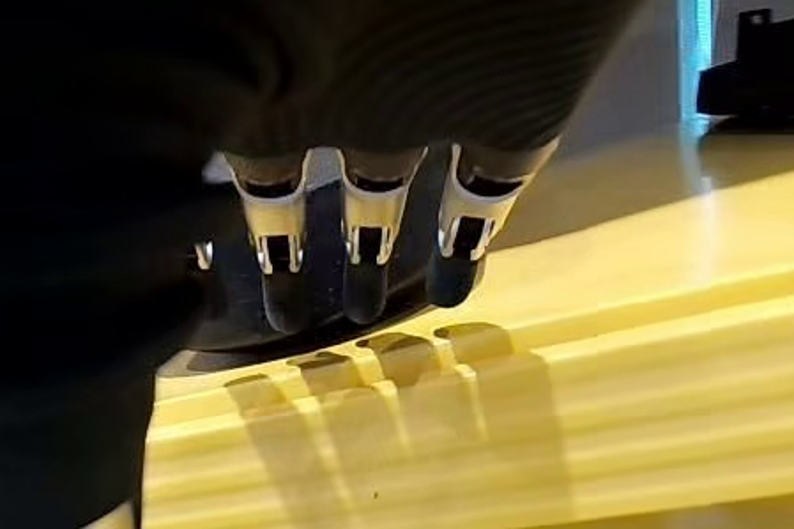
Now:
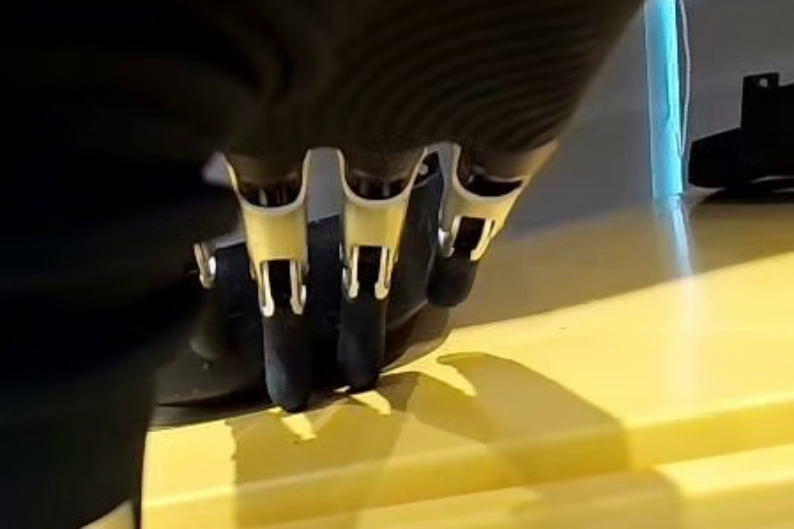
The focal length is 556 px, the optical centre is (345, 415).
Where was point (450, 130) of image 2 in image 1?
on the gripper
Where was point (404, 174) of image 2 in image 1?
on the gripper
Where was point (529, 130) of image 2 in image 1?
on the gripper
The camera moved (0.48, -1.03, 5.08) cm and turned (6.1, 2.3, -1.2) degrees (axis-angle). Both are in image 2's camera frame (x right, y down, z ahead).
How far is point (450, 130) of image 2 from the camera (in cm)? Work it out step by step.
Same point in image 1: it moves with the camera, so can't triangulate
Depth: about 7.7 cm
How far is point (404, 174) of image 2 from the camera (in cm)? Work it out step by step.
Same point in image 1: it moves with the camera, so can't triangulate
Depth: about 12.8 cm
